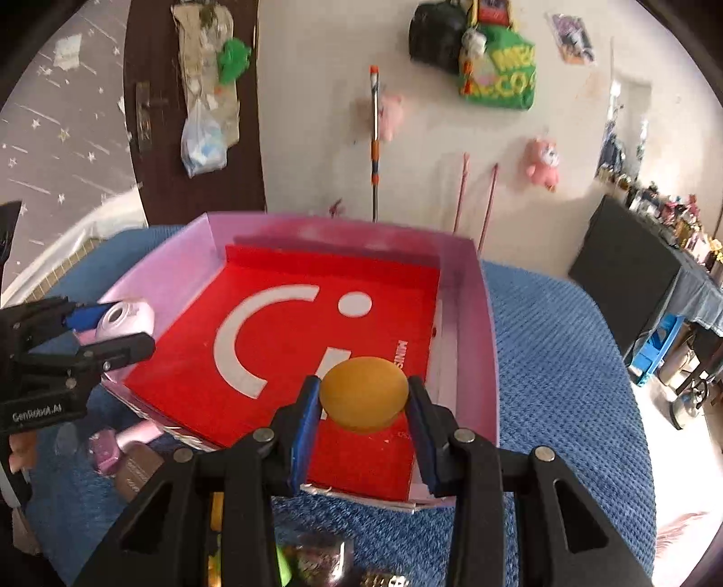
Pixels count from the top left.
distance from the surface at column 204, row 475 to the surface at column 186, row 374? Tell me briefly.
Roughly 173mm.
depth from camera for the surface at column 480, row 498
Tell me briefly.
About 50mm.
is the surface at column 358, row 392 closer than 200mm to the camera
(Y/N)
Y.
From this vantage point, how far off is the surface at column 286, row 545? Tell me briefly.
It's about 107mm away.
